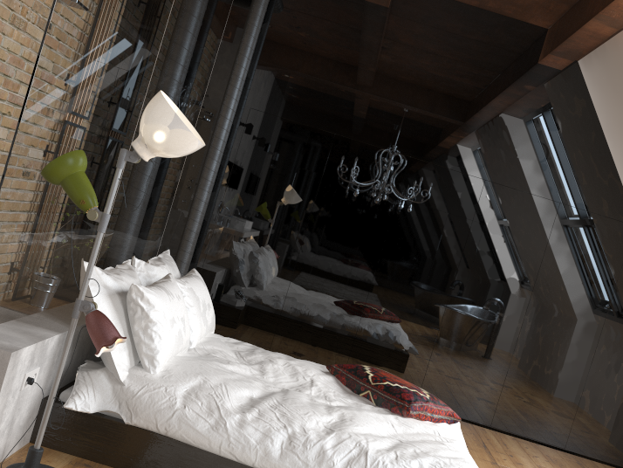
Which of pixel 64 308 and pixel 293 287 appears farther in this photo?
pixel 293 287

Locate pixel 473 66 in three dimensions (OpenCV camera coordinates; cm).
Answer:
(136, -140, 647)

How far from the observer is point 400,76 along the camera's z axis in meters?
6.49

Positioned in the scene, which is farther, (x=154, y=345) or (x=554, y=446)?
(x=554, y=446)

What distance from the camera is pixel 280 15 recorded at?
21.4 ft

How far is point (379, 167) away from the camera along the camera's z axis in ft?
21.4

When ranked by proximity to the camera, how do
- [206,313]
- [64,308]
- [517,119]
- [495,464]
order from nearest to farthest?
[64,308], [206,313], [495,464], [517,119]

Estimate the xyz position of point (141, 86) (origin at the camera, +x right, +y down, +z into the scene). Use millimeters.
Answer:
(-895, -781, 4138)

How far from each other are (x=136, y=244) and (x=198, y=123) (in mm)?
1843

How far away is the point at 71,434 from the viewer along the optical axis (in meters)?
3.38

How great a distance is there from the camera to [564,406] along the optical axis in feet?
21.2

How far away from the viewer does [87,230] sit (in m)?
3.97

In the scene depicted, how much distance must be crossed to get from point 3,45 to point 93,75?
1703 mm

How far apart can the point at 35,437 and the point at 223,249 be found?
331 centimetres

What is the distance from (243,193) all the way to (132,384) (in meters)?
3.32

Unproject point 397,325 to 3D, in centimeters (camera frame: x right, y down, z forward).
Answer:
(73, 77, 652)

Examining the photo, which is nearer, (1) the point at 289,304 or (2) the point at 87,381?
(2) the point at 87,381

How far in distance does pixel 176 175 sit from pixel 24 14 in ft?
4.64

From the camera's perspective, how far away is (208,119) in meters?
6.56

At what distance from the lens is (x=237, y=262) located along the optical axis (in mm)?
6571

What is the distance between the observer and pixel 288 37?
6.53 metres

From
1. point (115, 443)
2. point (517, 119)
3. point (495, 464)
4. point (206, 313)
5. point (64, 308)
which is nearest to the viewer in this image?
point (115, 443)

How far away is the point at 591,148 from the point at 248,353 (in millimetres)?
3585
